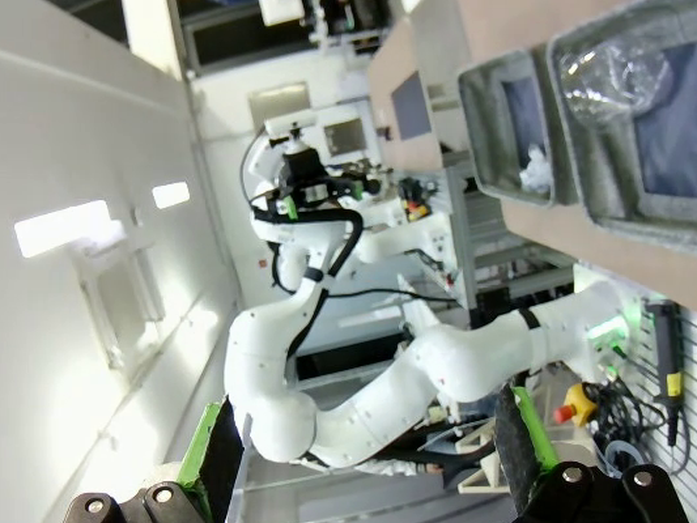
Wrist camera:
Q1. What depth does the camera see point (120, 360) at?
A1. Depth: 2703mm.

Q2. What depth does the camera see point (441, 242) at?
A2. Depth: 2033mm.

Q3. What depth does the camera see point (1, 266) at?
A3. Depth: 1870mm.

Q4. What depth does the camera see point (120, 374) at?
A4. Depth: 2724mm.

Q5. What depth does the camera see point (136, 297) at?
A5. Depth: 3235mm.

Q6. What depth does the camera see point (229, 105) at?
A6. Depth: 5709mm.

